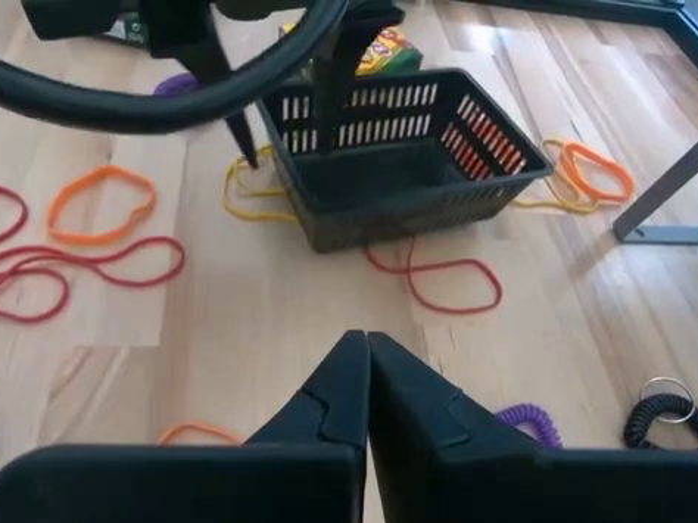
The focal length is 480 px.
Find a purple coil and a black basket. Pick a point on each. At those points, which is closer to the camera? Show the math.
Purple coil: at (523, 413), depth ~ 25.0 cm
Black basket: at (430, 162), depth ~ 35.7 cm
Depths: 25.0 < 35.7
Answer: purple coil
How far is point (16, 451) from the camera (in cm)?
20.5
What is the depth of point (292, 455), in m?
0.034
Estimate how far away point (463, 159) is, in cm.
35.4
